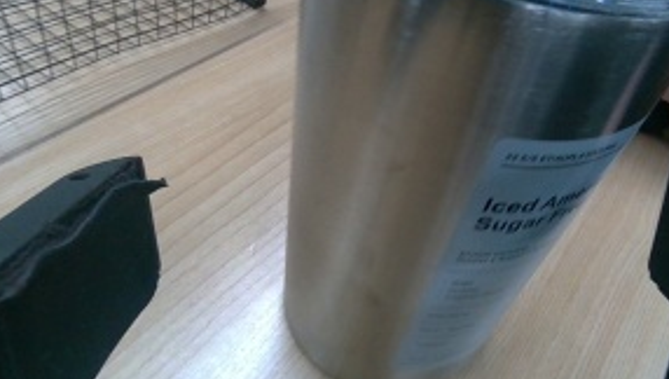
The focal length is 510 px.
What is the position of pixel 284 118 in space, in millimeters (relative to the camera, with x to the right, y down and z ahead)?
(-29, -42, 304)

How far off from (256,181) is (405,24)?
18.7 cm

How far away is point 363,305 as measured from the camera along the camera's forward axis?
157 mm

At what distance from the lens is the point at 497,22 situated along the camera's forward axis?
0.277 feet

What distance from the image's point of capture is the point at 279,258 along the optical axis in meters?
0.239

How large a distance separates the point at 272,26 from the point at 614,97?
12.04 inches

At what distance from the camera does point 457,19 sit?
0.087 m

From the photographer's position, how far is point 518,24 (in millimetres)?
84

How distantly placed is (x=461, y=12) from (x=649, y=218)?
0.255m

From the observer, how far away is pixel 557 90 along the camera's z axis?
0.091 metres

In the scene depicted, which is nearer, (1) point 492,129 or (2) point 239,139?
(1) point 492,129

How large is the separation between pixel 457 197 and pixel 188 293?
148mm

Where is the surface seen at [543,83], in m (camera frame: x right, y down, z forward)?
(0.038, -0.020, 0.090)

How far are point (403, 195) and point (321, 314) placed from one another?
7.4 cm

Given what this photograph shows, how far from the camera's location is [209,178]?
0.268 m

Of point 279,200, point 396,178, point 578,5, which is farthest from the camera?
point 279,200

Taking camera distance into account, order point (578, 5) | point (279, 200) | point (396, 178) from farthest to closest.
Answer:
point (279, 200)
point (396, 178)
point (578, 5)

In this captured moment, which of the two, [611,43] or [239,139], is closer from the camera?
[611,43]

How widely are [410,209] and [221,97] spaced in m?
0.217

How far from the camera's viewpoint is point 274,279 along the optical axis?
0.231 m

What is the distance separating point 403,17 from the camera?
91 millimetres

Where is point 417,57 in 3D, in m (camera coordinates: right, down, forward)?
(0.016, -0.025, 0.095)
